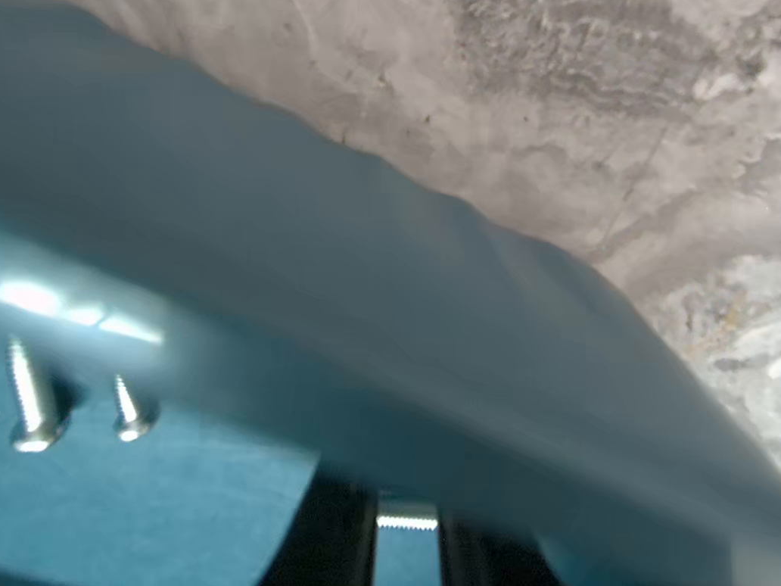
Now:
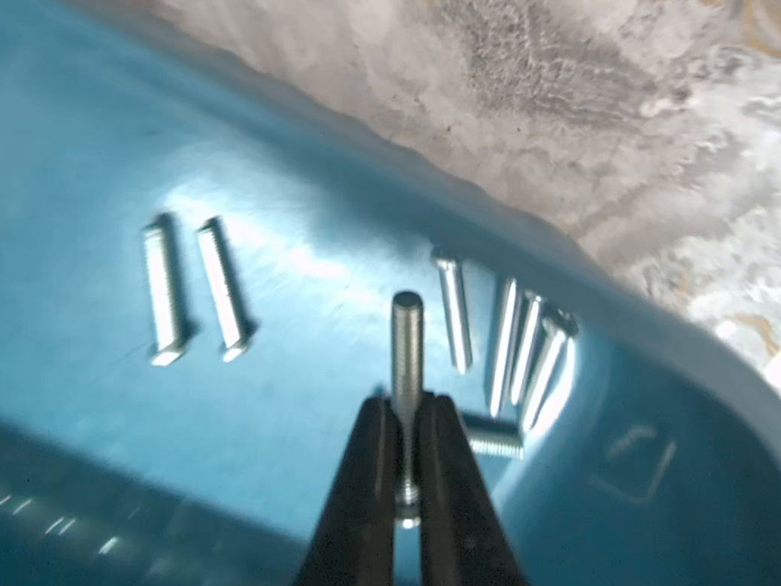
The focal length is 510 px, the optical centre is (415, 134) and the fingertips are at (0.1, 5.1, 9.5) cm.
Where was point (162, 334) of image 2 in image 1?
[30, 410]
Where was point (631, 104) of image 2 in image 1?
[682, 82]
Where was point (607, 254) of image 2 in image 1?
[638, 281]
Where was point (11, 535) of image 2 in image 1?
out of view
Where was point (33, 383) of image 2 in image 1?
out of view
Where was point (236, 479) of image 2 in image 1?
[154, 571]
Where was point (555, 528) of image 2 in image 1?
out of view
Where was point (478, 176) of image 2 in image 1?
[468, 185]
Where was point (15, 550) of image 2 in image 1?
out of view
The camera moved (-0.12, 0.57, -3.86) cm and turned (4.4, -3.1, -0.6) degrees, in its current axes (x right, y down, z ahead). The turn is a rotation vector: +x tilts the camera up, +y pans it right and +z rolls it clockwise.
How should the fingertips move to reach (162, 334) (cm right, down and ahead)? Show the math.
Same point in image 1: (30, 410)
Lens distortion: small
Without the rotation = (30, 410) rotated by (-4.4, 3.1, 0.6) degrees = (53, 447)
Parallax in y = 447 - 334 = 113 px
Pixels from centre = 447 - 134 = 313 px
Depth = (focal length * move down - pixels from centre * move ahead) / parallax = (510 * 0.57 - 313 * (-3.86)) / 113 = (290.7 - (-1208.18)) / 113 = 1498.88 / 113 = 13.3 cm
Right of the camera: about -6.6 cm
Down from the camera: about 4.9 cm
Offset = (right, down, depth) - fingertips = (-6.6, 4.9, 13.3) - (0.1, 5.1, 9.5) = (-6.7, -0.2, 3.8) cm
If I closed now, would that point be between the fingertips? no
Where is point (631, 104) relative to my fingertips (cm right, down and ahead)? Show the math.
Same point in image 1: (682, 82)
Lens distortion: small
Without the rotation = (682, 82) rotated by (-4.4, 3.1, 0.6) degrees = (717, 123)
Parallax in x = 717 - 631 = 86 px
Pixels from centre = 717 - 415 = 302 px
Depth = (focal length * move right - pixels from centre * move ahead) / parallax = (510 * (-0.12) - 302 * (-3.86)) / 86 = (-61.2 - (-1165.72)) / 86 = 1104.52 / 86 = 12.8 cm
Right of the camera = (x - centre x) * depth / focal length = (631 - 415) * 12.8 / 510 = 5.4 cm
Down from the camera = (y - centre y) * depth / focal length = (104 - 134) * 12.8 / 510 = -0.8 cm
Offset = (right, down, depth) - fingertips = (5.4, -0.8, 12.8) - (0.1, 5.1, 9.5) = (5.3, -5.9, 3.3) cm
If I closed now, would that point be between the fingertips? no
